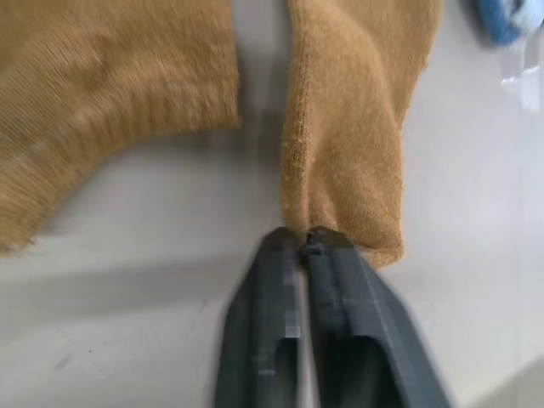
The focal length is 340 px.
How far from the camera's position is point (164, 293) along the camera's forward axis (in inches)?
3.95

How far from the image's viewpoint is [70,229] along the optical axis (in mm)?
85

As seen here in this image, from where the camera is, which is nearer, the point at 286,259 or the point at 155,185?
the point at 286,259

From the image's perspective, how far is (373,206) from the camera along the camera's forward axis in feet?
0.39

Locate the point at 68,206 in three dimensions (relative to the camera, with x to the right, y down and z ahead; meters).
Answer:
(-0.049, 0.001, 0.082)

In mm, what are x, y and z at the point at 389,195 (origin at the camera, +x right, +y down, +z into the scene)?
(44, -3, 122)

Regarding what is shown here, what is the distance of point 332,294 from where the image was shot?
0.217ft

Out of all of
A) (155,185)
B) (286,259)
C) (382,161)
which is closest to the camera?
(286,259)

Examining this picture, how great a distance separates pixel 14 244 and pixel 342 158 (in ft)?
0.31

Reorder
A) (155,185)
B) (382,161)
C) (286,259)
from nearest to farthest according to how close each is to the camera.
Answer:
(286,259)
(155,185)
(382,161)

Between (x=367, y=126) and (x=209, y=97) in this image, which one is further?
(x=367, y=126)

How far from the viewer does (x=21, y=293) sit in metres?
0.08

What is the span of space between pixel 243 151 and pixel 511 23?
184mm

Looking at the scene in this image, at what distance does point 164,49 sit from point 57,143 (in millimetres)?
34

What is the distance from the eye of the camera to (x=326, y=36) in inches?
3.85

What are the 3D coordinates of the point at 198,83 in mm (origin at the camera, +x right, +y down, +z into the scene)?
(-18, -31, 87)

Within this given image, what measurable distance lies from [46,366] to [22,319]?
0.01 meters

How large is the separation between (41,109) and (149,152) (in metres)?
0.03

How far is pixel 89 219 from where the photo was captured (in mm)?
87

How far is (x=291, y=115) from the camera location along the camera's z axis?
3.75 inches

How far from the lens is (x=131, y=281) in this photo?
0.312ft
